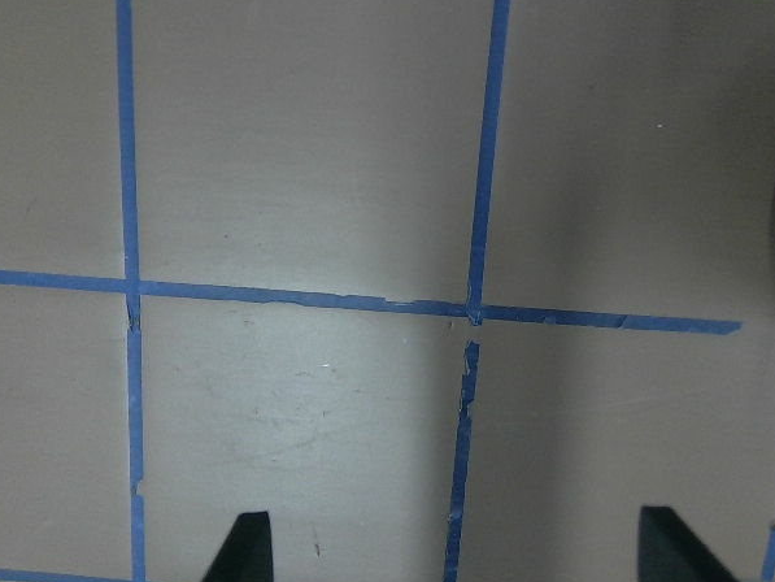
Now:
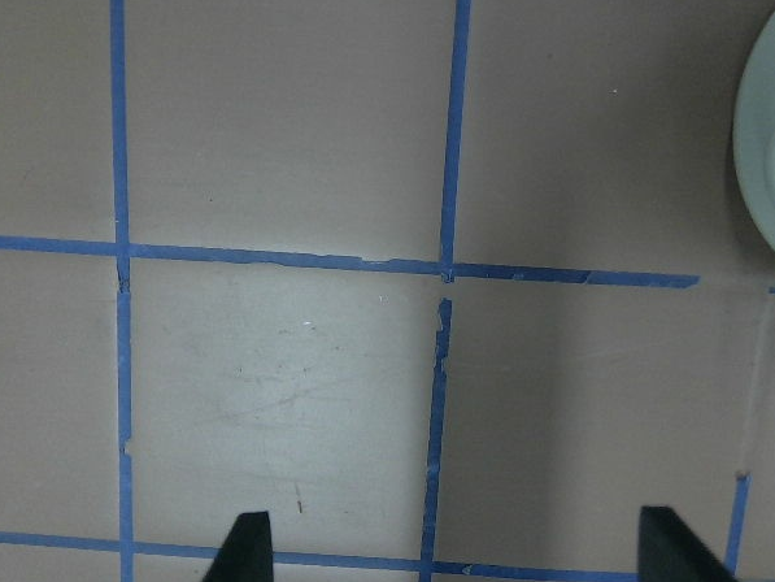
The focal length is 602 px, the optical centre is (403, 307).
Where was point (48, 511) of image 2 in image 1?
[58, 550]
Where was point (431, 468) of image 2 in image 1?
[454, 514]
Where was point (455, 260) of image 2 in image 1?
[483, 302]
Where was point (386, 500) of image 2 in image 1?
[406, 545]
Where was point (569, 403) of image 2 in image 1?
[599, 450]
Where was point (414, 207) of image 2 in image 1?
[442, 246]
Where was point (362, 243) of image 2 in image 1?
[386, 283]
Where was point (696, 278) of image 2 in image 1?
[737, 324]
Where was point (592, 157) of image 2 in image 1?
[633, 197]
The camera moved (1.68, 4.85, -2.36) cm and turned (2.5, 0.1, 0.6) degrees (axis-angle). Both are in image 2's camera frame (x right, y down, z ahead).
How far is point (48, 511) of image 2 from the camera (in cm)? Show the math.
In image 1: (58, 550)
Lens distortion: small
With the camera's turn undone = (58, 550) rotated by (-2.5, -0.1, -0.6) degrees = (53, 585)
Parallax in y = 585 - 511 = 74 px
Pixels from centre = 585 - 307 = 278 px
Depth = (focal length * move down - pixels from centre * move ahead) / parallax = (602 * 4.85 - 278 * (-2.36)) / 74 = (2919.7 - (-656.08)) / 74 = 3575.78 / 74 = 48.3 cm
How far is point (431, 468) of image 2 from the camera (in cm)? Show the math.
In image 1: (454, 514)
Lens distortion: small
With the camera's turn undone = (454, 514) rotated by (-2.5, -0.1, -0.6) degrees = (456, 543)
Parallax in y = 543 - 468 = 75 px
Pixels from centre = 543 - 307 = 236 px
Depth = (focal length * move down - pixels from centre * move ahead) / parallax = (602 * 4.85 - 236 * (-2.36)) / 75 = (2919.7 - (-556.96)) / 75 = 3476.66 / 75 = 46.4 cm
